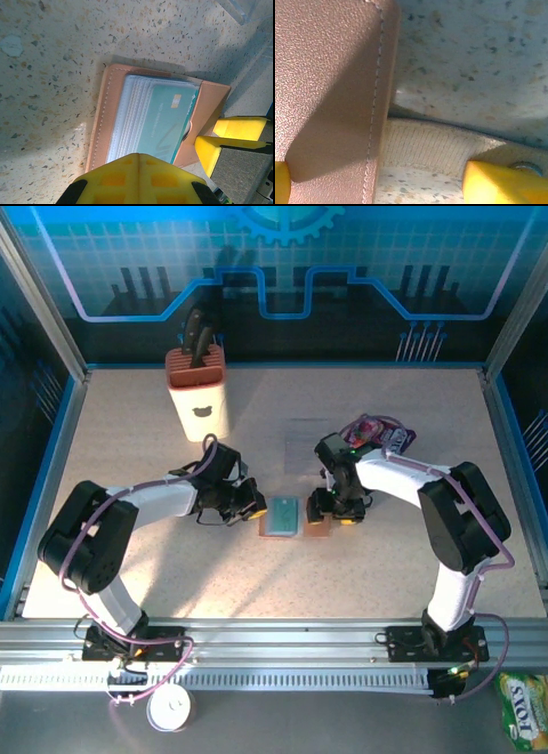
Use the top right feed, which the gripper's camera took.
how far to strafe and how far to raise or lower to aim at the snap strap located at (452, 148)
Jog 25 millimeters right and 12 millimeters up.
